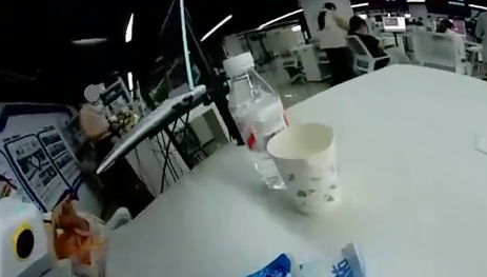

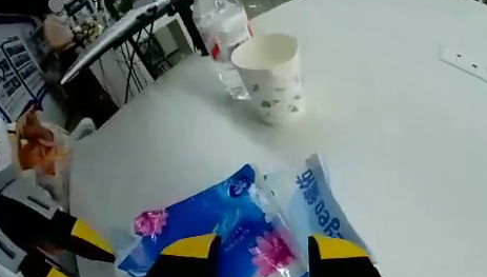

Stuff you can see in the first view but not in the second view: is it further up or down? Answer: Up.
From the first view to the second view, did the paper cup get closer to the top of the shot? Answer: Yes.
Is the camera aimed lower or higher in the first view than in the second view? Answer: Higher.
